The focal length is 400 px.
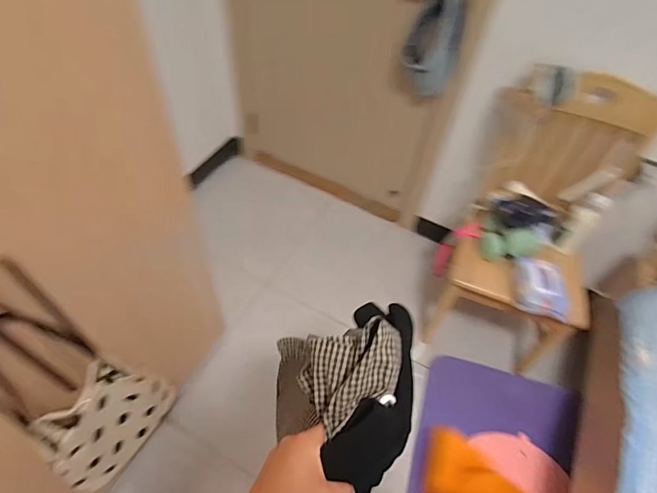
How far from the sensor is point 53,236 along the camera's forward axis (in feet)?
2.262

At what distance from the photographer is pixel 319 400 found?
42.6cm

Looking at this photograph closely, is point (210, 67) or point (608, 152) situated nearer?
point (608, 152)

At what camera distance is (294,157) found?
6.155 feet

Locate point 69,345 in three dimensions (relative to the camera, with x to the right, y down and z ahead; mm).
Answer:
(-493, 189, 761)

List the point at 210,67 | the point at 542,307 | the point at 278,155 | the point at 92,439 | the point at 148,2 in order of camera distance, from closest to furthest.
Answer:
1. the point at 92,439
2. the point at 542,307
3. the point at 148,2
4. the point at 210,67
5. the point at 278,155

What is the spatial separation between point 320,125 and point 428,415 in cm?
121.7

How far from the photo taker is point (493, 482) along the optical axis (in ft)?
1.499

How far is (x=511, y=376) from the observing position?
1.331 metres

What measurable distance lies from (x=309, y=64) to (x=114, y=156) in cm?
102.8

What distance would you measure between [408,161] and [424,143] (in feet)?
0.344

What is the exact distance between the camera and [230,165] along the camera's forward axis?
6.017 feet

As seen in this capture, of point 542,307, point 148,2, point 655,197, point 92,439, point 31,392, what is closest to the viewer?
point 31,392

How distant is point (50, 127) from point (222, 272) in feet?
3.150

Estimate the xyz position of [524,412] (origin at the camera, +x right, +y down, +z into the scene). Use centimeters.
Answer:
(64.1, 54.3, 130.6)

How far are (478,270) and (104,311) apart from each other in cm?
107.6

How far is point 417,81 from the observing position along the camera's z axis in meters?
1.318

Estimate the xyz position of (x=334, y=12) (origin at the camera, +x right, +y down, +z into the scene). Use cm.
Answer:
(2.2, -81.3, 142.3)

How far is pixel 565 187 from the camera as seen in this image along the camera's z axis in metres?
1.291

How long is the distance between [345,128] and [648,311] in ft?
3.903

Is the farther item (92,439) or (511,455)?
(511,455)

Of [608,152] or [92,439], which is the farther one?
[608,152]

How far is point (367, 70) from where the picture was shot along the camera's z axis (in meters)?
1.458
